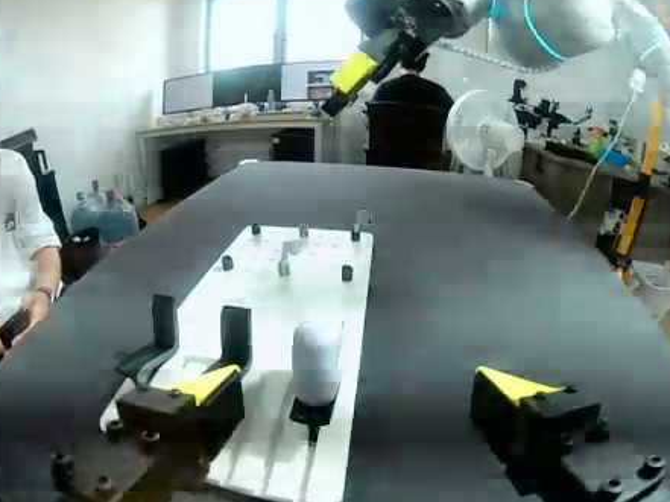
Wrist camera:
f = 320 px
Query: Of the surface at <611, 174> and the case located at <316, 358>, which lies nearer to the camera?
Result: The case located at <316, 358>
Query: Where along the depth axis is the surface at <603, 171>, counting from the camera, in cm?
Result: 112.1 cm
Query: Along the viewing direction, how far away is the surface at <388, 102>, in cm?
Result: 170.6 cm
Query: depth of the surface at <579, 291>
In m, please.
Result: 0.273 m
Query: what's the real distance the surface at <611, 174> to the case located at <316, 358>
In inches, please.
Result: 67.7 in
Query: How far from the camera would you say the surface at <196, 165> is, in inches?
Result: 117.5 in
